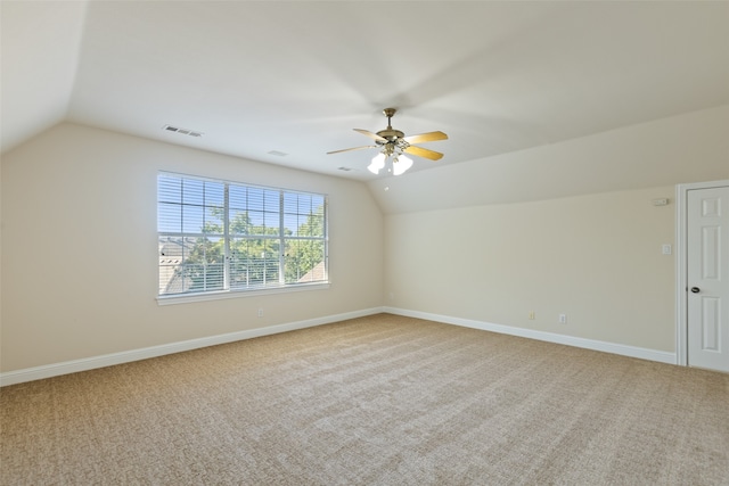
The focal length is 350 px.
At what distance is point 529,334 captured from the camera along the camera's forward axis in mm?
5309

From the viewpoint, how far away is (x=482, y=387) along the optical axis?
3412 mm

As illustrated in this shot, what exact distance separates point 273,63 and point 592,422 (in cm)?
371

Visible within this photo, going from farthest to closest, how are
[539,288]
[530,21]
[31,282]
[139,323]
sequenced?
[539,288] → [139,323] → [31,282] → [530,21]

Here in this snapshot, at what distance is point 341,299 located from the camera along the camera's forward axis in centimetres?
652

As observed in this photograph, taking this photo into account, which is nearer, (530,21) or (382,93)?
(530,21)

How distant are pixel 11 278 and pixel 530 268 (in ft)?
21.0

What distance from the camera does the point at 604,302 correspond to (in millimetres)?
4637

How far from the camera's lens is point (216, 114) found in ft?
11.5

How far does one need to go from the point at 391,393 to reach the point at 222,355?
234cm

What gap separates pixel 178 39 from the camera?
2256 millimetres

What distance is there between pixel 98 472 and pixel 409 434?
2.02 meters

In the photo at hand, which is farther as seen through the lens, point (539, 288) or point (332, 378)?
point (539, 288)

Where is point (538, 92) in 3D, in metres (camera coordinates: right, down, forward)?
(1.50, -1.30, 2.99)

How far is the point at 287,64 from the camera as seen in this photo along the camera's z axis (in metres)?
2.57

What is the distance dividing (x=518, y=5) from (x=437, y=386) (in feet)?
10.4

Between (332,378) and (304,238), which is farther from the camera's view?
(304,238)

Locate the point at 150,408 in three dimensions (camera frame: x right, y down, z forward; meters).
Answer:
(-1.84, 1.42, 2.97)

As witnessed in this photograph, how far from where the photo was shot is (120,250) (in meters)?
4.12

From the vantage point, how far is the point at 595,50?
236cm

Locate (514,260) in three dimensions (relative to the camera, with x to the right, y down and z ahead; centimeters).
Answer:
(239, 27, 551)

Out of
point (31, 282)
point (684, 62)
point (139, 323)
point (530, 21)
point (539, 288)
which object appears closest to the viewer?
point (530, 21)

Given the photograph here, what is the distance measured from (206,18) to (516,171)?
4.27 meters
